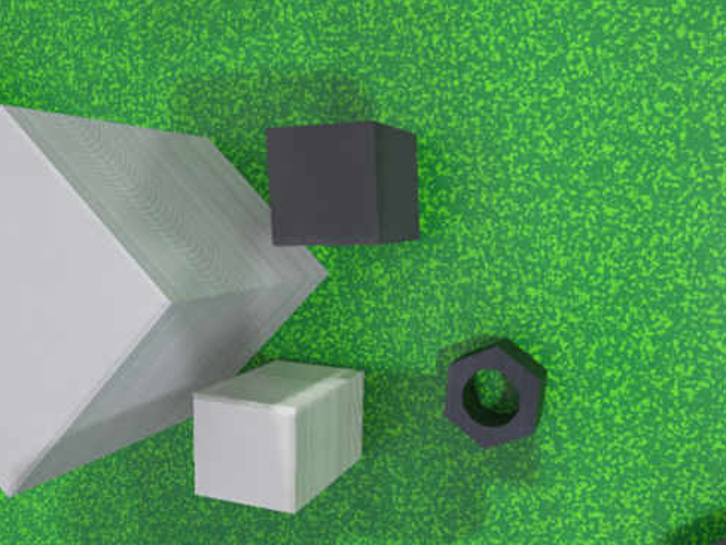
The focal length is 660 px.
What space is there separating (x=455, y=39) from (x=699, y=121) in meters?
0.070

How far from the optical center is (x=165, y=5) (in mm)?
224

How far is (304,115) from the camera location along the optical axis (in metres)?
0.207

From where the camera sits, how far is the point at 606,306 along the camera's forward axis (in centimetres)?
17.4

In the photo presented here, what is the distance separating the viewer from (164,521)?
246 millimetres

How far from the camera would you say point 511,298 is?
0.606ft

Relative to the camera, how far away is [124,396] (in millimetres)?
169

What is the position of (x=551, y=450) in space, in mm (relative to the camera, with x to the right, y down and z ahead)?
(55, 52, 184)

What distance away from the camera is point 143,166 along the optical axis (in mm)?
180

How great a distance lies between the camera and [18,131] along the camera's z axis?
0.511 feet

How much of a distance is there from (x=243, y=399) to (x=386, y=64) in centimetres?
10.2

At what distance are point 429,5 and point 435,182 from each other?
0.049 metres

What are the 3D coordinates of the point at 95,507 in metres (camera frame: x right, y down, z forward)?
(-0.098, 0.087, 0.258)
